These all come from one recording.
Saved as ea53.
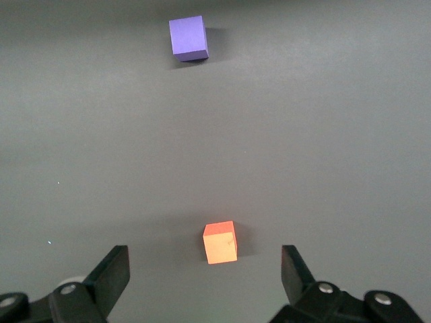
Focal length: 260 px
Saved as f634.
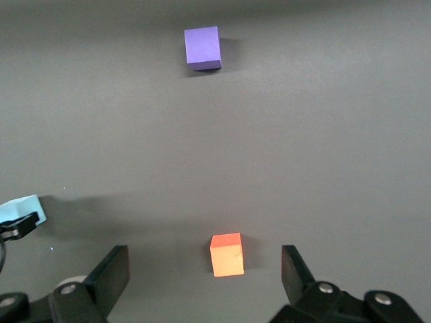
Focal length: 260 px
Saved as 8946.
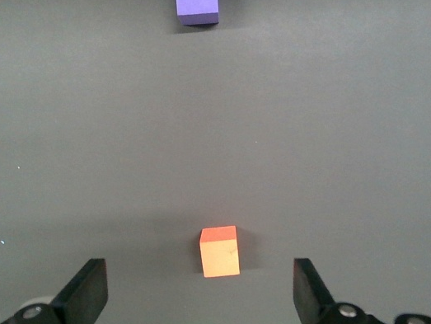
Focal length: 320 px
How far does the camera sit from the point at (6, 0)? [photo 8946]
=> 524 millimetres.
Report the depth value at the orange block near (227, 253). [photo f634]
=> 516 millimetres.
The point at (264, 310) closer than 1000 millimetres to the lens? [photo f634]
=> Yes.
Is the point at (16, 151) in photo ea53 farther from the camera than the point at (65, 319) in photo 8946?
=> Yes.
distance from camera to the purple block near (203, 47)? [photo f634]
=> 470 millimetres.
